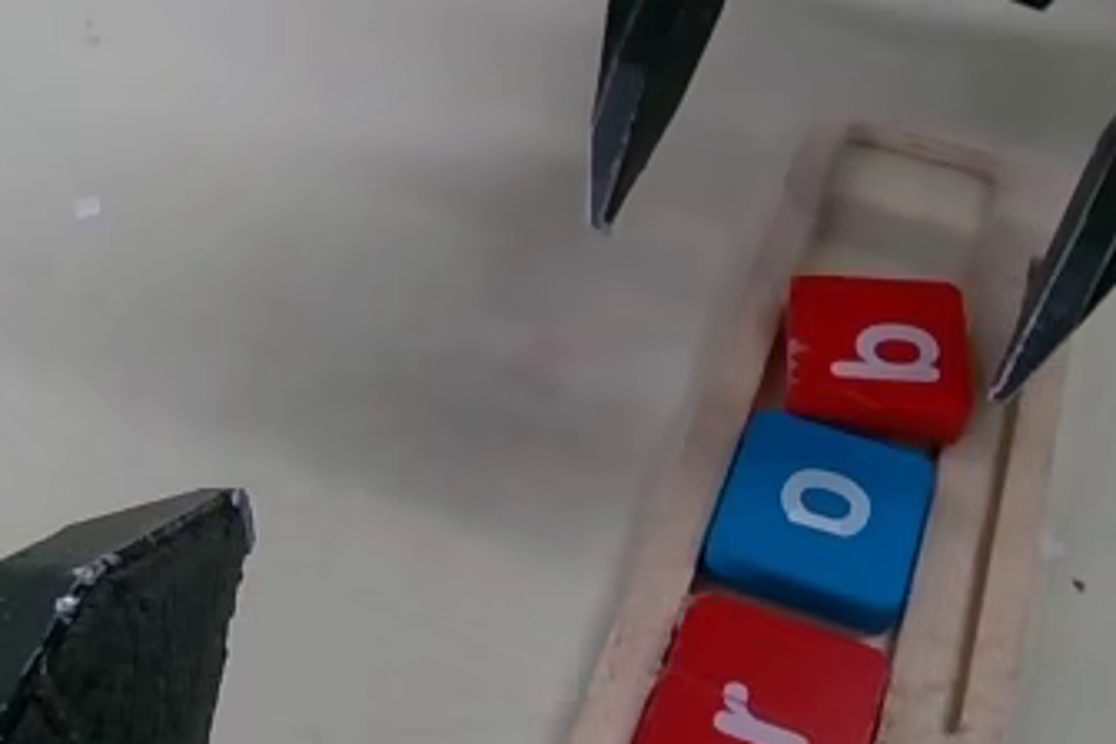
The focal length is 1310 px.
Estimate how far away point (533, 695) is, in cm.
17.7
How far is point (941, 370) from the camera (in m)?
0.208
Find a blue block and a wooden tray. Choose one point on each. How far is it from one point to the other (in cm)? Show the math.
Blue block: at (818, 526), depth ≈ 19.2 cm
Wooden tray: at (878, 200), depth ≈ 24.4 cm
Difference in the image plane ≈ 6.2 cm
Depth difference = 24.4 - 19.2 = 5.2 cm
Total distance = √(difference in the image plane² + depth difference²) = √(6.2² + 5.2²) = 8.1 cm
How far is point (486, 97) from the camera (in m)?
0.253
